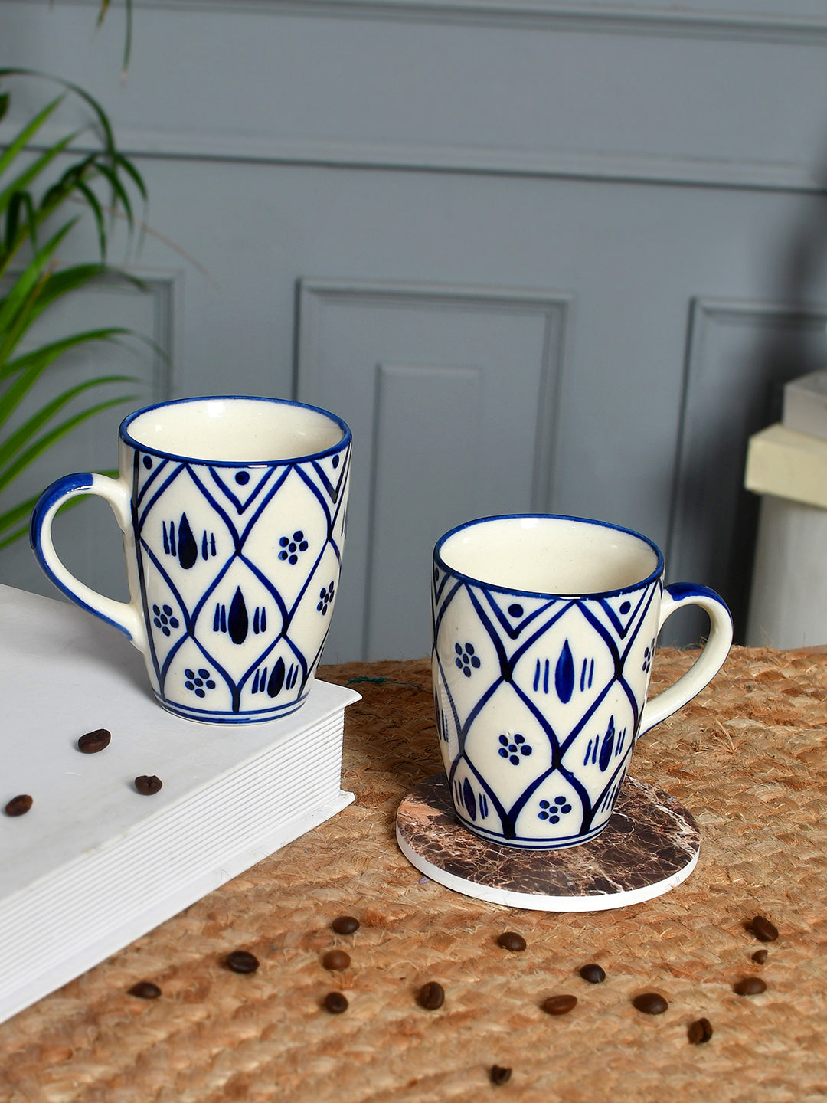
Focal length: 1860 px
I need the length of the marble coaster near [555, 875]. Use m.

0.102 m, roughly.

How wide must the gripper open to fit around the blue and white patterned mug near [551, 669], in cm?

Just about 11.0 cm.

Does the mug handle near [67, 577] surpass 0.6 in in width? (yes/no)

Yes

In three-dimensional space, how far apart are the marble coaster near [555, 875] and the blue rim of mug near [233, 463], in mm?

Roughly 176 mm in a straight line.

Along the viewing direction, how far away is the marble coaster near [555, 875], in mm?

It's about 631 mm away.

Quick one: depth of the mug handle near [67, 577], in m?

Roughly 0.650 m.

